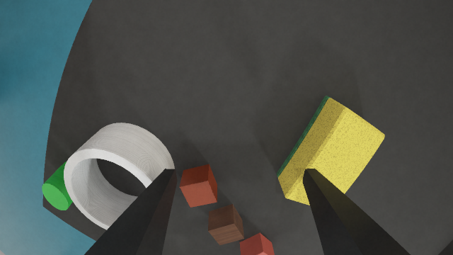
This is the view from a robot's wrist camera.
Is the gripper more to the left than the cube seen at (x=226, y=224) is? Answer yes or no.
No

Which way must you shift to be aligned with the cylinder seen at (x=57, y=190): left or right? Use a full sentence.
Compared with the jaws, the cylinder seen at (x=57, y=190) is off to the left.

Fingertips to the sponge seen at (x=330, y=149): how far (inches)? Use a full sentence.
The distance from the fingertips to the sponge seen at (x=330, y=149) is 3 inches.

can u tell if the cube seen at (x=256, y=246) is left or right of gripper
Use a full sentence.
Relative to the end effector, the cube seen at (x=256, y=246) falls on the right.

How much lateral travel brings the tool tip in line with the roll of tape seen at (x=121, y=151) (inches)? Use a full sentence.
With respect to the gripper tips, the lateral displacement of the roll of tape seen at (x=121, y=151) is 3 inches to the left.

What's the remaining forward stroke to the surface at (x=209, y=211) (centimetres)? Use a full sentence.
The surface at (x=209, y=211) lies ahead of the gripper tips, along the gripper axis, by 4 centimetres.

